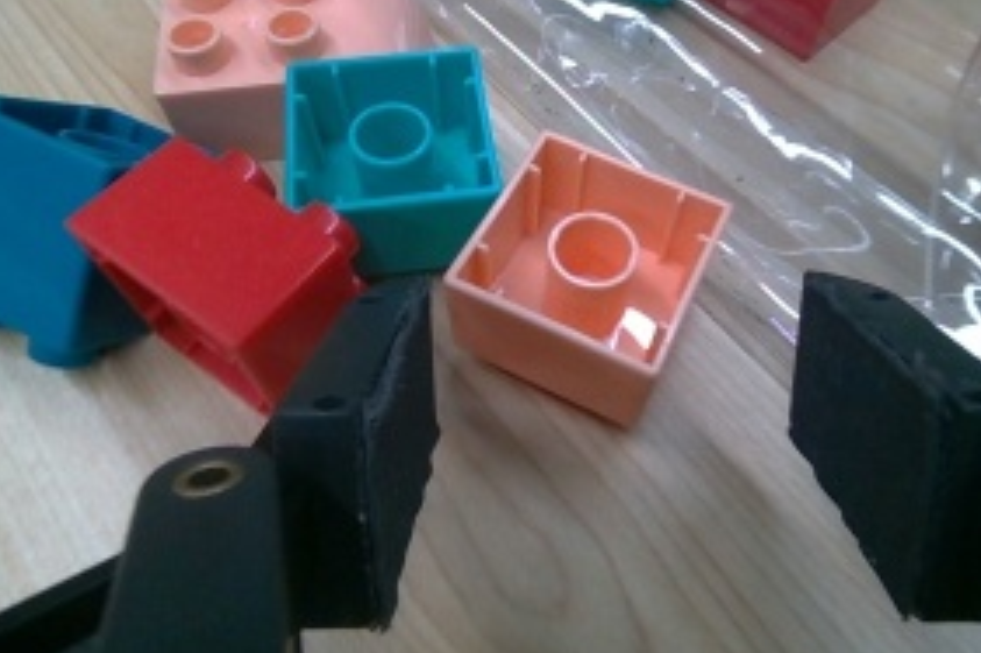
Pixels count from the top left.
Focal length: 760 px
Input: From the camera's view, which of the two is not the rightmost: the orange block @ [563, 228] or the orange toy brick @ [256, 19]?
Options: the orange toy brick | the orange block
Output: the orange toy brick
Input: In this photo, which edge of the orange toy brick @ [256, 19] faces toward the orange block @ [563, 228]: left or right?
Options: right | left
Output: right
Input: With pixel rows counted downward from the top edge, which has the smaller row number, the orange toy brick @ [256, 19] or the orange block @ [563, 228]?
Options: the orange toy brick | the orange block
Output: the orange toy brick
Input: If the photo is rotated 90 degrees clockwise, which ends up farther left: the orange block @ [563, 228] or the orange toy brick @ [256, 19]?
Options: the orange block | the orange toy brick
Output: the orange block
